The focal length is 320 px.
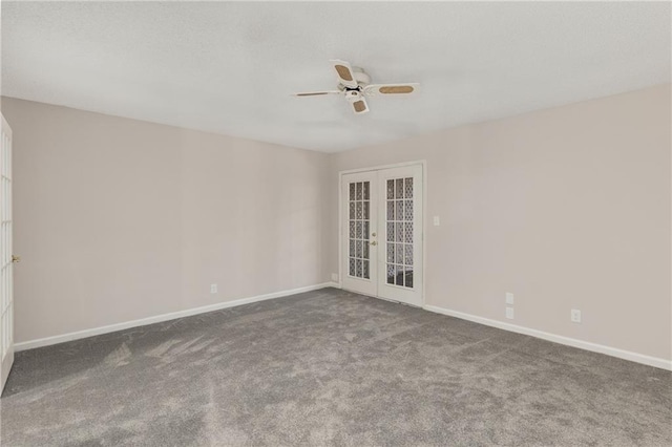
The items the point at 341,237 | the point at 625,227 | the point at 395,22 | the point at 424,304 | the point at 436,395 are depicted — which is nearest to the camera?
the point at 395,22

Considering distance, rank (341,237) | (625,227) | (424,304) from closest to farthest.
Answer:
(625,227)
(424,304)
(341,237)

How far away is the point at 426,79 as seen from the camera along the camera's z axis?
2.65 metres

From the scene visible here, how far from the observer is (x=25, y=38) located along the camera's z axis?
203cm

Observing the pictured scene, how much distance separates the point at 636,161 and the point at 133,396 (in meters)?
4.51

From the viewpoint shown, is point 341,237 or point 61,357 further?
point 341,237

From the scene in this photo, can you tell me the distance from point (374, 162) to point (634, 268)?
3.35 metres

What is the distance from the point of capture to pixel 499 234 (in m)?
3.75

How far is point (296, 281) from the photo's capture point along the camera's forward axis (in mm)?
5367

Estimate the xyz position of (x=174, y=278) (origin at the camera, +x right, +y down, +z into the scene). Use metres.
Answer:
(-2.02, 0.69, 4.05)

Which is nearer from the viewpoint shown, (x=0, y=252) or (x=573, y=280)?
(x=0, y=252)

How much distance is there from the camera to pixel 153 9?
1.78 m

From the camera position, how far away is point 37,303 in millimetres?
3168

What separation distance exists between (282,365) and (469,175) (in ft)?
10.0

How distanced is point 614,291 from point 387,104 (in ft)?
9.03

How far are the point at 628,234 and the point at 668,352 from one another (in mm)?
1015

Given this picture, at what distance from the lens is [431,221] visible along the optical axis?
441 centimetres

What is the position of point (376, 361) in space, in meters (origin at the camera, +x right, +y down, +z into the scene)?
(0.36, 1.22, 2.85)

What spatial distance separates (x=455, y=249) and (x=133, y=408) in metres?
3.62

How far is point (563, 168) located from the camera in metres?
3.26

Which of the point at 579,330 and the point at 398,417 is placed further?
the point at 579,330

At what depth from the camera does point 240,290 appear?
4.68 metres

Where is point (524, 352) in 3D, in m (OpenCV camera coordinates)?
(1.78, 1.21, 3.05)
